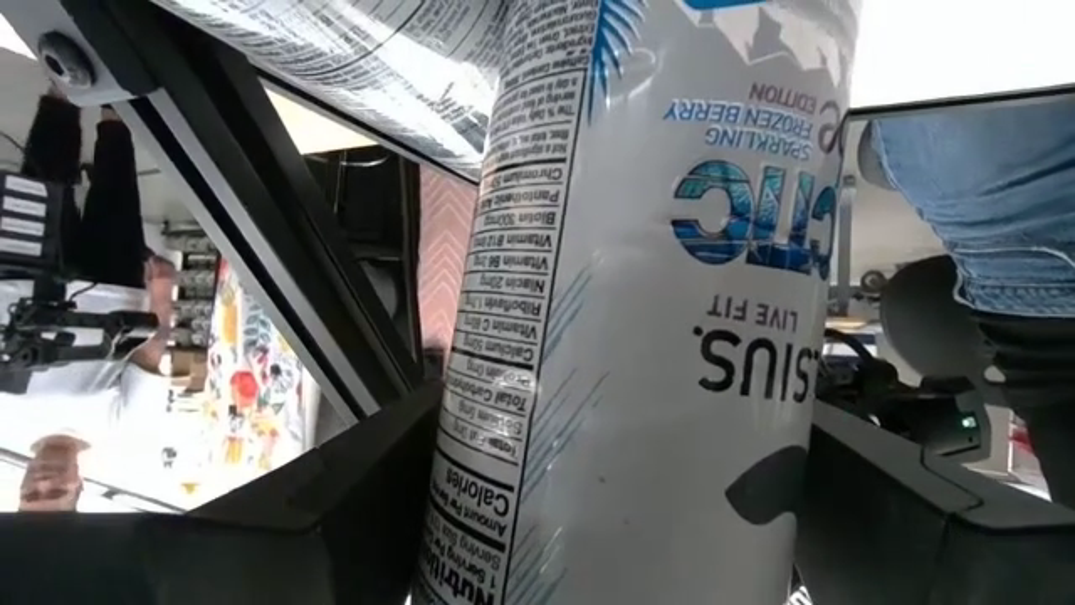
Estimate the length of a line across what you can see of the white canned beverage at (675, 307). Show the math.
True size ≈ 5.2 cm
Edges: (464, 279), (822, 327)
Size in the image = √((822 − 464)² + (327 − 279)²) = 361 px
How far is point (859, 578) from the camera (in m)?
0.07
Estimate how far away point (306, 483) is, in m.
0.06
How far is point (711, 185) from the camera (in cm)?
7.0
